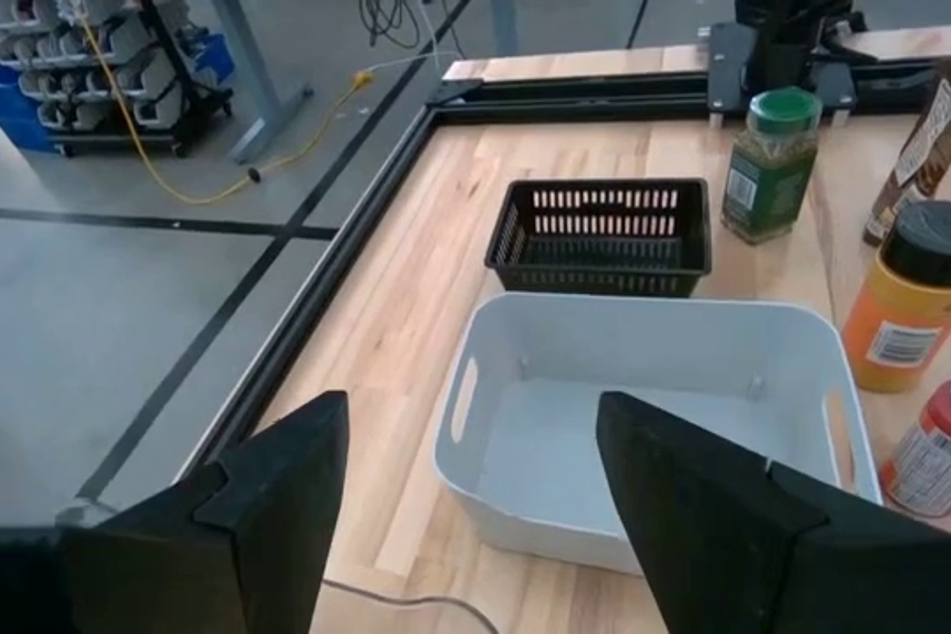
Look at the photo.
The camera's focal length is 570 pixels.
How far apart sideways are the gripper tips and the black lid at (932, 252), and in what direction?
(a) 0.240 m to the right (b) 0.240 m to the left
Answer:
a
How far is the green jar at (775, 143) from the end of the gripper fingers?
(a) 0.234 m (b) 0.404 m (c) 0.135 m (d) 0.078 m
Answer:
b
tcp to the black lid at (932, 252) along the approach axis, how far
(a) 0.178 m (b) 0.319 m (c) 0.099 m (d) 0.574 m
Answer:
a
